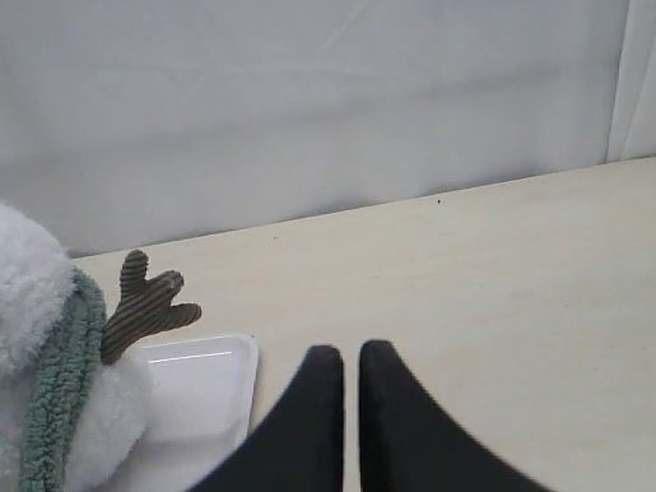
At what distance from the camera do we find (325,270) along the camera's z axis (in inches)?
23.77

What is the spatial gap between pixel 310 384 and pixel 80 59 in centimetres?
61.9

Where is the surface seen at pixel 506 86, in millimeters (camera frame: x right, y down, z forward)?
(191, -171, 676)

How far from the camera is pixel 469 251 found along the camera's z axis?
59.3 centimetres

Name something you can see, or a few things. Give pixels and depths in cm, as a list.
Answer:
- scarf [54,432]: 31.4 cm

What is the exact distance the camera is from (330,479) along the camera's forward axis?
2.82 inches

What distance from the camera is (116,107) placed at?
65.3cm

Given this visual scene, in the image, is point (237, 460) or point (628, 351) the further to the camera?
point (628, 351)

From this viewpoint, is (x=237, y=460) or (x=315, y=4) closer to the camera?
(x=237, y=460)

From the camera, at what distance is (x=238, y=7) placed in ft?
2.022

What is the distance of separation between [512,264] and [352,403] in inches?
8.52

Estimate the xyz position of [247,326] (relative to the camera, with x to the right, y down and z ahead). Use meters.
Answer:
(-0.069, 0.069, 0.537)

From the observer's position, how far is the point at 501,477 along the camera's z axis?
0.070 meters

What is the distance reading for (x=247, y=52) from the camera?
638 millimetres

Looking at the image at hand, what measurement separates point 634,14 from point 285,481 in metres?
0.708

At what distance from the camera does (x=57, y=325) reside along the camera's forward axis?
338mm

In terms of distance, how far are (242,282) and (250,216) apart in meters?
0.134
